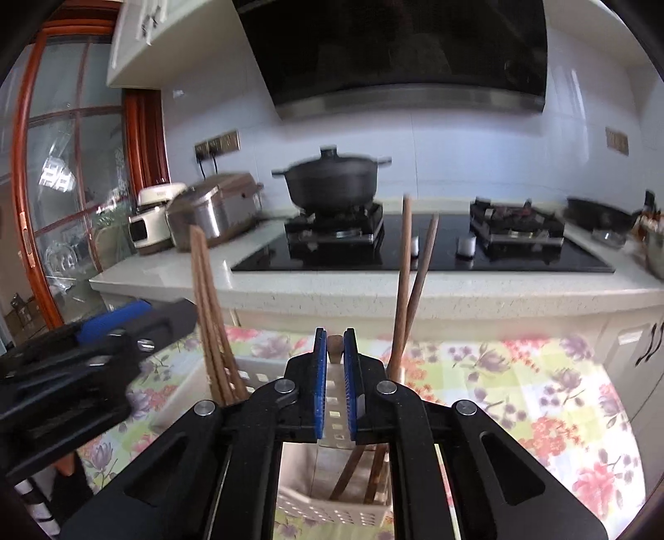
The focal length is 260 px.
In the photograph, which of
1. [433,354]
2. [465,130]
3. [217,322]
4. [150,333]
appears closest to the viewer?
[150,333]

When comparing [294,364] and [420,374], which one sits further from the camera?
[420,374]

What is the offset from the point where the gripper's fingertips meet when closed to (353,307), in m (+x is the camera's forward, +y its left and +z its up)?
(0.232, -0.027, -0.010)

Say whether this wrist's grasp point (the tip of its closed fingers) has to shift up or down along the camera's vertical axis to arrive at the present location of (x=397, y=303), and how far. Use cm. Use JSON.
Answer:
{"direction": "up", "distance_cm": 2.1}

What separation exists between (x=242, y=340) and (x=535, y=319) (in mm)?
502

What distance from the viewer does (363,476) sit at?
180 mm

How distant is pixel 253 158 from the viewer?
92.4 centimetres

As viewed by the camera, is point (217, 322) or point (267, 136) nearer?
point (217, 322)

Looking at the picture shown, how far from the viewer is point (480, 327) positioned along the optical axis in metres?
0.335

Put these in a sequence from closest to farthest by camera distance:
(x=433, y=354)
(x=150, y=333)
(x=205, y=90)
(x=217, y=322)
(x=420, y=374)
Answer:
(x=150, y=333), (x=217, y=322), (x=420, y=374), (x=433, y=354), (x=205, y=90)

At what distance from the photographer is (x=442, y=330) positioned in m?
0.356

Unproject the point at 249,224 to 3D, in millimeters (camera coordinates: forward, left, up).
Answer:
(816, 283, 169)

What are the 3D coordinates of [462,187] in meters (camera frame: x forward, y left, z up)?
(0.769, -0.446, 0.301)

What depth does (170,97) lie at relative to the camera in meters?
0.872

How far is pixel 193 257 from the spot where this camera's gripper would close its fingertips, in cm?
12.9

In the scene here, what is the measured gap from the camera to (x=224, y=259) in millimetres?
586

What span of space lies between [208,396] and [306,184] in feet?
1.574

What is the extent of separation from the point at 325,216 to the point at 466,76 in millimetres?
605

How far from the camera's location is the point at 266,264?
49.6cm

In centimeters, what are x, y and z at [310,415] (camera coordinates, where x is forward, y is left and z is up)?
(7.0, 0.7, -4.3)

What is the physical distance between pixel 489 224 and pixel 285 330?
0.471m

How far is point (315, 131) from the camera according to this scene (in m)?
0.823

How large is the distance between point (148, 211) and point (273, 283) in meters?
0.707

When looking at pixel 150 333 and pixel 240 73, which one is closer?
pixel 150 333

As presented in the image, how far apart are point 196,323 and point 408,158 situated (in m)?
0.853

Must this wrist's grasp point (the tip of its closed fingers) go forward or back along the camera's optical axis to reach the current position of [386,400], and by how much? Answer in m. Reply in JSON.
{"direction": "back", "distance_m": 0.055}

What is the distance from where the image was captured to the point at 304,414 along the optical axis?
0.231 ft
